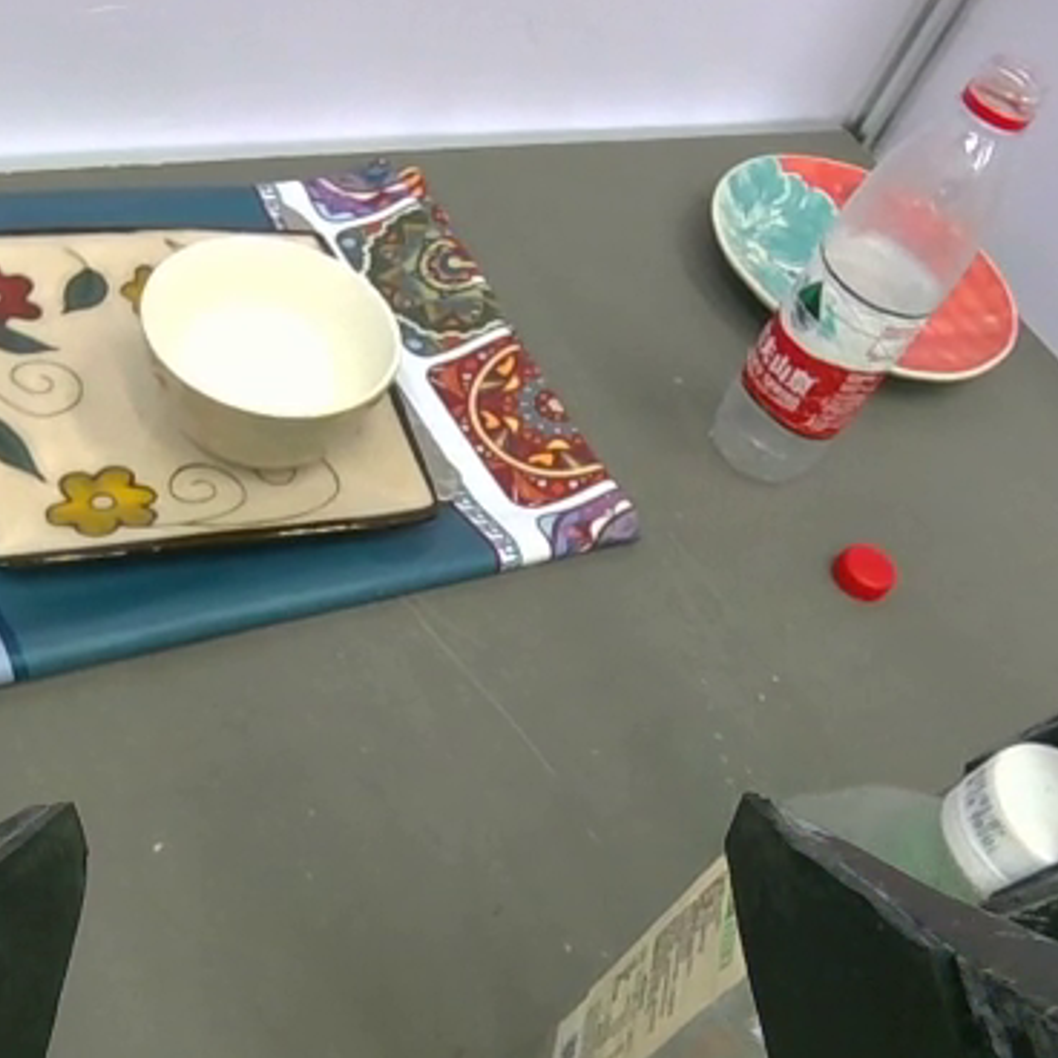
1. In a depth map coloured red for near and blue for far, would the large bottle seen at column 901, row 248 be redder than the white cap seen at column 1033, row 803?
No.
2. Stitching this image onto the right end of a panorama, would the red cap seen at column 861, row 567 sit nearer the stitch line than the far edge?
No.
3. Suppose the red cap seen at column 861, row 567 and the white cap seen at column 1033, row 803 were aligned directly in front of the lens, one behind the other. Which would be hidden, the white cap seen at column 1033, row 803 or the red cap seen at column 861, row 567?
The red cap.
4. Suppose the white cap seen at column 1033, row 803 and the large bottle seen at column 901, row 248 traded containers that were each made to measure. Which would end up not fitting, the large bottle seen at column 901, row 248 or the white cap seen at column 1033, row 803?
The large bottle.
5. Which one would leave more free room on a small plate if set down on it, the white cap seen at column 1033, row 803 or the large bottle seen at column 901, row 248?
The white cap.
